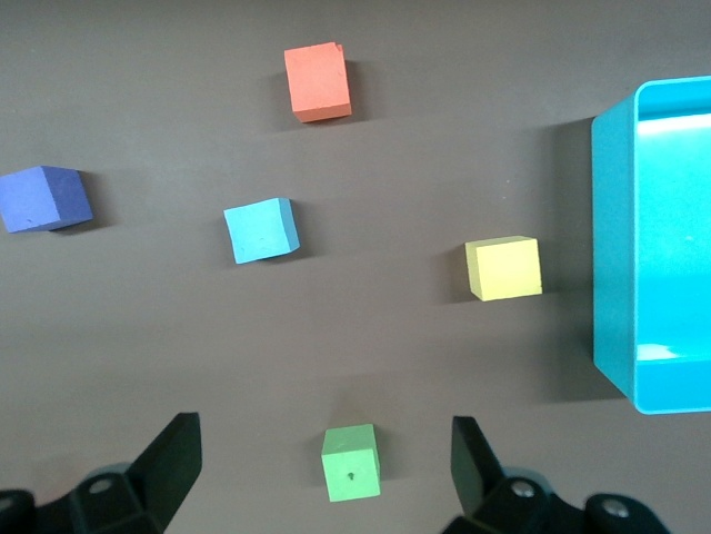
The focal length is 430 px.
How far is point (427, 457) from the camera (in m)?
0.56
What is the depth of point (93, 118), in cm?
51.2
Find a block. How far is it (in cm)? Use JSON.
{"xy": [317, 77], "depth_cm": 44.1}
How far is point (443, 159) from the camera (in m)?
0.50
